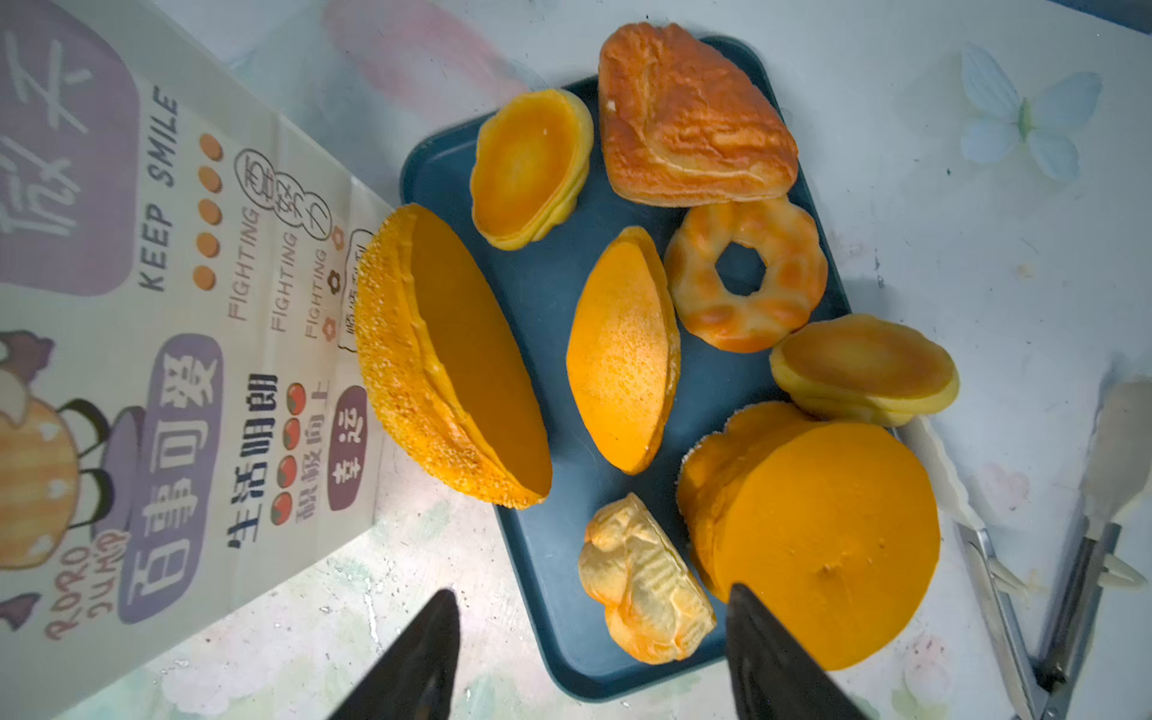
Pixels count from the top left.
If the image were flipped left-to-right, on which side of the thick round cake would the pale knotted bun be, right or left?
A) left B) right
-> B
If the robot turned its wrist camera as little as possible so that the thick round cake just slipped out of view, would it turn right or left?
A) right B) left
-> B
